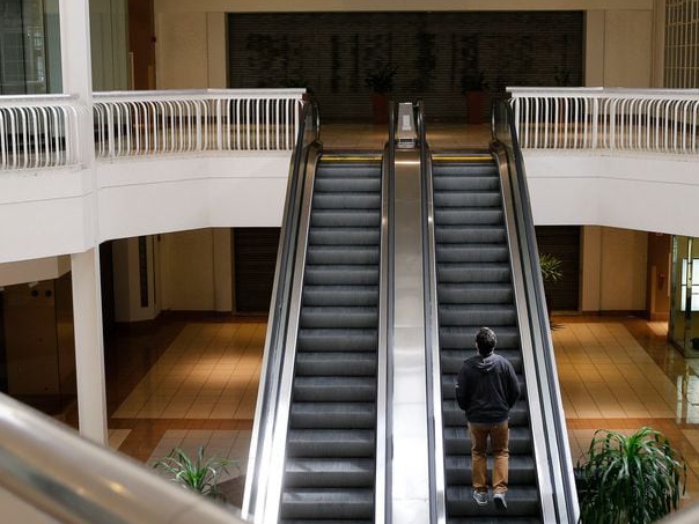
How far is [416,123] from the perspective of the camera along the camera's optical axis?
16028mm

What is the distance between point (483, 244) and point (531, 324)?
86.4 inches

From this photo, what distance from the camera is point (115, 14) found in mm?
20927

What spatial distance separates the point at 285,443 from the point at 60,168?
4.77 m

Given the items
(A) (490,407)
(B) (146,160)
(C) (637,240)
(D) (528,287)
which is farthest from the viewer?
(C) (637,240)

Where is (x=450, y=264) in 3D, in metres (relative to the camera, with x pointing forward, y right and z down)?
(13.06, 1.31, 0.03)

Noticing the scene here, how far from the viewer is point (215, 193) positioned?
607 inches

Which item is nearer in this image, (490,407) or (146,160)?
(490,407)

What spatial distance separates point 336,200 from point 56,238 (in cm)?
377

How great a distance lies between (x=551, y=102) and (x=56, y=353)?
13274mm

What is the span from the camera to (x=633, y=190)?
47.8 ft

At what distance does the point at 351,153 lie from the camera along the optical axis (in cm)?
1570

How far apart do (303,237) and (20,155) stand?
465 cm

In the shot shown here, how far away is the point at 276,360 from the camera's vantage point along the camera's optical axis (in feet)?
35.9

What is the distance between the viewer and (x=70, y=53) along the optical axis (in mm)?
13029

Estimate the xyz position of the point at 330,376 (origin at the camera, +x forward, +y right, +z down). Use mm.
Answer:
(11491, -210, 1283)

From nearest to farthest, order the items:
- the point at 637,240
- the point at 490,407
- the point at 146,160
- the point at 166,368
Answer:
the point at 490,407 → the point at 146,160 → the point at 166,368 → the point at 637,240

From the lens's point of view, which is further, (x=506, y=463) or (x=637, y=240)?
(x=637, y=240)

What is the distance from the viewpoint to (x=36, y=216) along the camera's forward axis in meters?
12.5

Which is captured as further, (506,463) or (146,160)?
(146,160)

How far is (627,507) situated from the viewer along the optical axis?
982 cm

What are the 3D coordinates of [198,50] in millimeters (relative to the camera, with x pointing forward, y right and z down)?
(23773, -3508, -4932)

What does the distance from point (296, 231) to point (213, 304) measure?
11.6 meters
